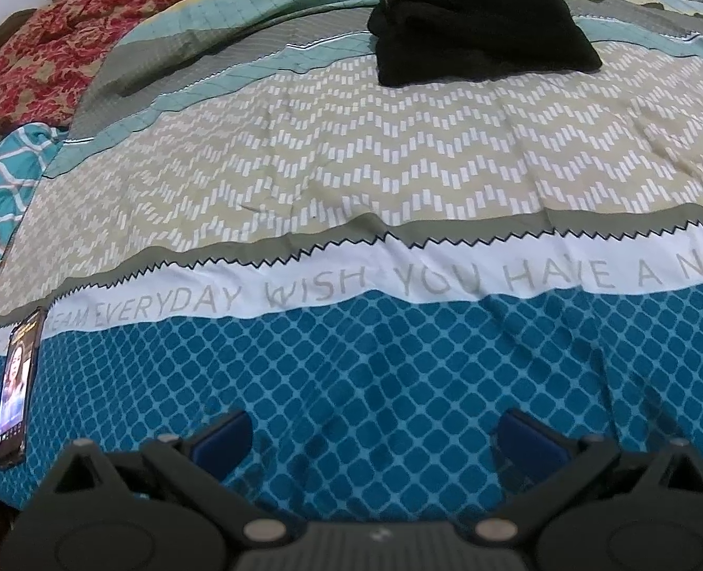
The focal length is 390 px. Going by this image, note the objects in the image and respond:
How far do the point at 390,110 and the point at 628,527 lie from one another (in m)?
0.32

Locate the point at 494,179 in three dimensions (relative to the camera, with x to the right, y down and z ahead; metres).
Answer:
(0.091, -0.070, 0.235)

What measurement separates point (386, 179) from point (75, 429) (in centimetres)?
26.6

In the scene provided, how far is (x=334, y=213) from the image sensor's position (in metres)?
0.24

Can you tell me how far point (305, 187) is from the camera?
26.6 centimetres

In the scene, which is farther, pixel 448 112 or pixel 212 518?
pixel 448 112

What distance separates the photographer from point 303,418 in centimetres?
16.0

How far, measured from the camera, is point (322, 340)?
0.639 feet

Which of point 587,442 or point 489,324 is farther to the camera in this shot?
point 489,324

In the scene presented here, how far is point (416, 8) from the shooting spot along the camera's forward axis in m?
0.29

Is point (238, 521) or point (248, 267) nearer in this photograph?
point (238, 521)

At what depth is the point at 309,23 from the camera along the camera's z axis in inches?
18.51

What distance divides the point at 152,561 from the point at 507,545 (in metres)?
0.06

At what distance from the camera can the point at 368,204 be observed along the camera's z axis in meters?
0.24

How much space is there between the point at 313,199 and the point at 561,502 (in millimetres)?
231

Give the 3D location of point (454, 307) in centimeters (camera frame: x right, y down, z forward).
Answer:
(5.1, 1.1, 19.2)

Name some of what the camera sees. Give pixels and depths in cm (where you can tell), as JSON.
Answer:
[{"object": "black pants", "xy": [476, 23], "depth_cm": 28.4}, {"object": "bed", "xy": [423, 182], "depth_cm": 24.7}, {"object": "phone", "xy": [16, 387]}]

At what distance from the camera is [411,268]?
20.7cm
